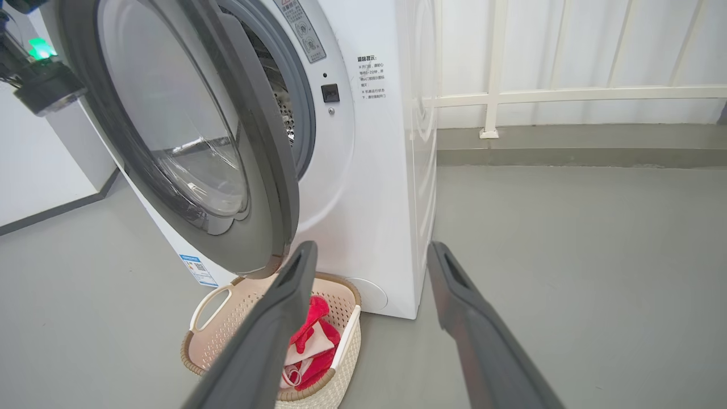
Between the spot at pixel column 642, row 125 and the spot at pixel column 72, row 204, the one closer to the camera is the spot at pixel column 642, row 125.
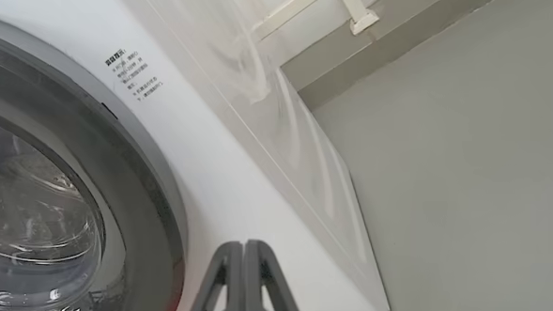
Between the spot at pixel column 111, row 136 and the spot at pixel column 178, row 238, the one closer to the camera is the spot at pixel column 111, row 136.
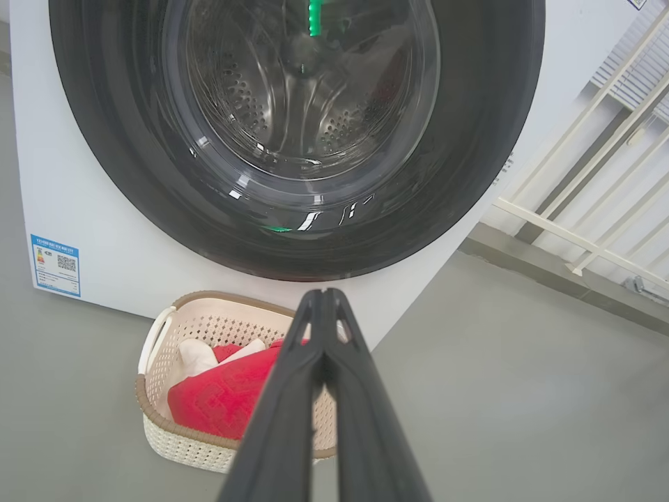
Between the spot at pixel column 159, row 62 and the spot at pixel column 262, row 182, the one closer to the camera is the spot at pixel column 159, row 62.
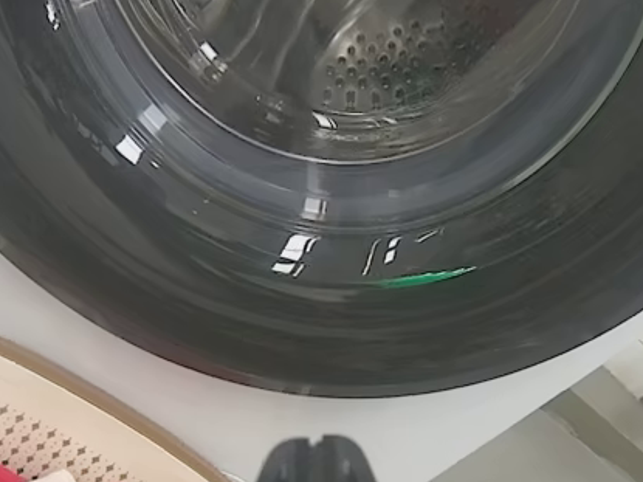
Between the spot at pixel column 174, row 468 and the spot at pixel column 349, row 318, the one closer to the camera is the spot at pixel column 349, row 318.
